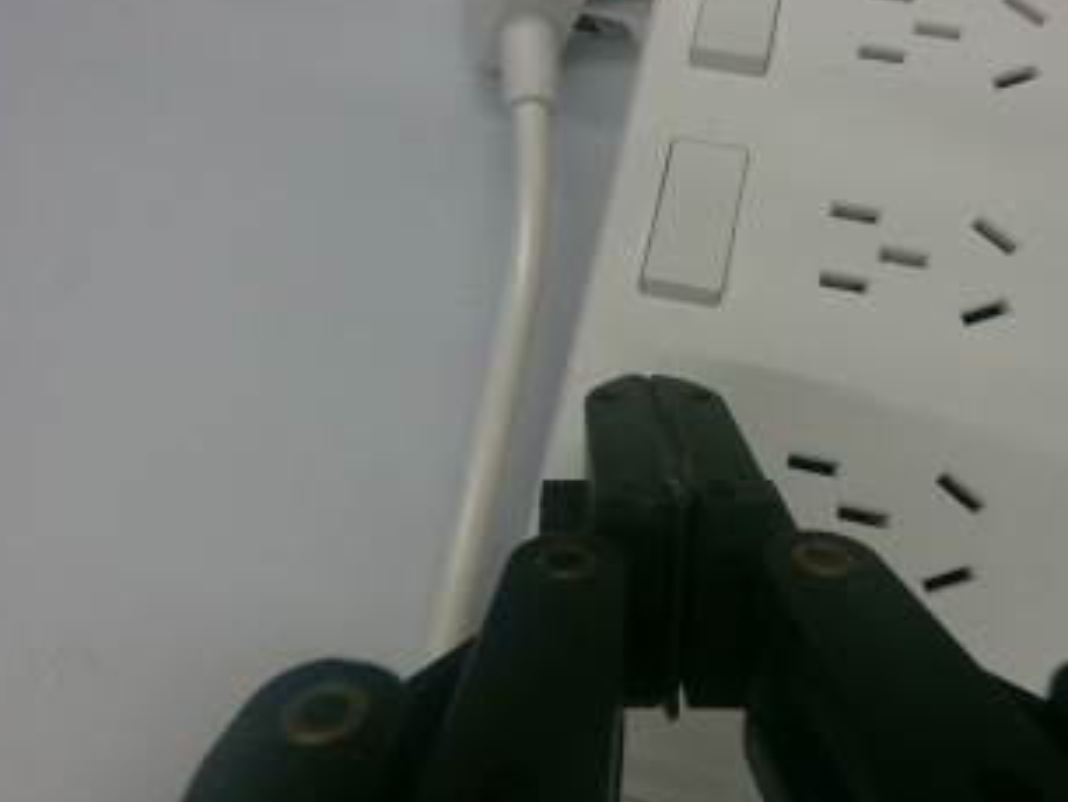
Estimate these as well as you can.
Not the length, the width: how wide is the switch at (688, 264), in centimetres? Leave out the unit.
1.3
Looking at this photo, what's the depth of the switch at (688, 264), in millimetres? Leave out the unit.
128
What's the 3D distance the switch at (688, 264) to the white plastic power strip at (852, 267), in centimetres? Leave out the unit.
2.7
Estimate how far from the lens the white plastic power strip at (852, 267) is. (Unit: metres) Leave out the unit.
0.127
